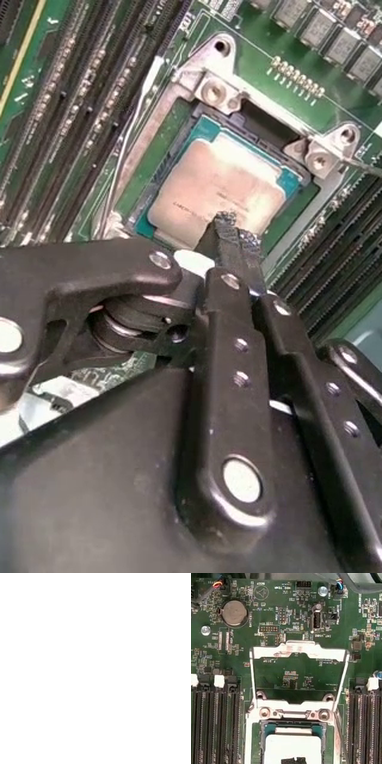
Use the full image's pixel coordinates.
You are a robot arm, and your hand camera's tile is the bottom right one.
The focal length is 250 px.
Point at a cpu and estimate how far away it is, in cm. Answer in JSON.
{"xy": [284, 749], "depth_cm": 18.9}
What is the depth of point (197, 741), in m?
0.194
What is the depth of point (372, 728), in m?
0.195
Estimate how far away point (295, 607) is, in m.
0.203
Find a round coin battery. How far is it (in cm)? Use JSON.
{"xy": [234, 612], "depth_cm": 19.7}
